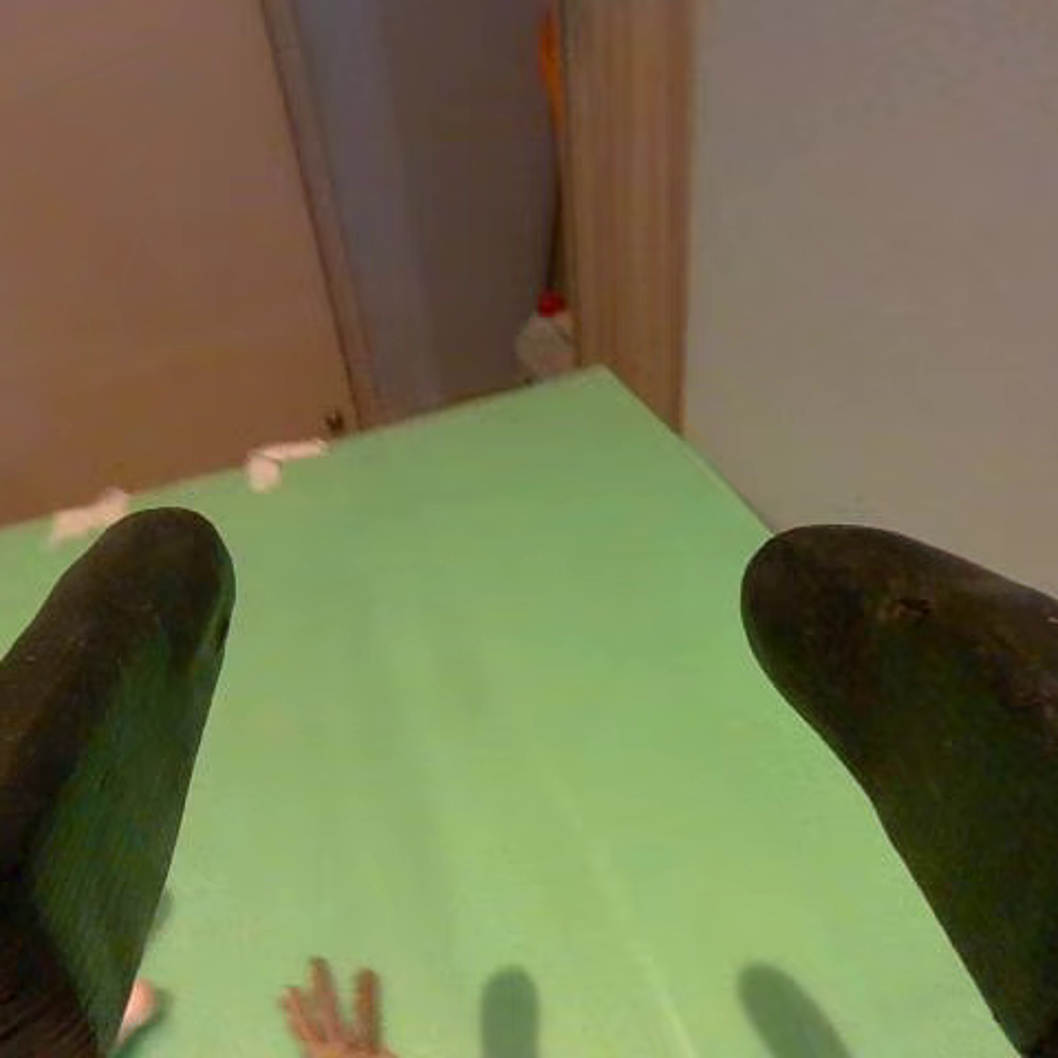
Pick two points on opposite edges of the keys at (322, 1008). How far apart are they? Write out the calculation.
Real size ~ 3.3 cm
Edge pixels: (283, 1008), (380, 1008)
Size in the image = 380 - 283 = 97 px
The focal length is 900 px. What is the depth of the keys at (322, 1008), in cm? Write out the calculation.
Distance from the camera = focal length * real size / size in the image = 900 * 3.3 / 97 = 30.6 cm
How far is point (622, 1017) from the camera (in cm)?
29.1
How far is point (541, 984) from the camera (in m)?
0.30
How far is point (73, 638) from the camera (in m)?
0.07
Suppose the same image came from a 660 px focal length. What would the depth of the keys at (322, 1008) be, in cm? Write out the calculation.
Distance from the camera = focal length * real size / size in the image = 660 * 3.3 / 97 = 22.5 cm
